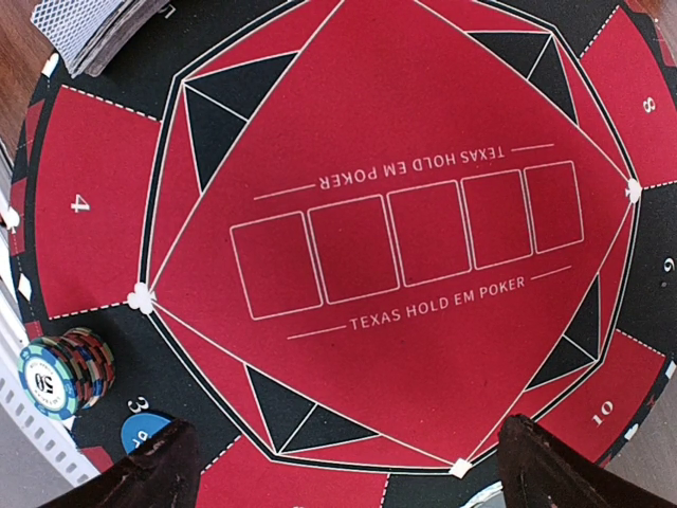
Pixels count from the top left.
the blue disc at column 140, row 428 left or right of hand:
left
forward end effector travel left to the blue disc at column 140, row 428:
4.9 centimetres
